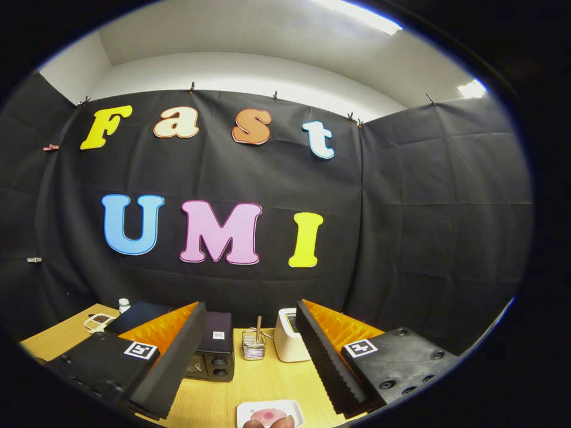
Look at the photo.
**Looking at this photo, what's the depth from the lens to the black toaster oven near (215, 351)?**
30.2 cm

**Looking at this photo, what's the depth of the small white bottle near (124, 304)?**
43.3 cm

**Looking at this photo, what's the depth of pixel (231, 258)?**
81.7 cm

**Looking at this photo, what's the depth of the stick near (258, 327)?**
56.6 cm

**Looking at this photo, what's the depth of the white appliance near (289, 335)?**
46.2 cm

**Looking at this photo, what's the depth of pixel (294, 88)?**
99.6 cm

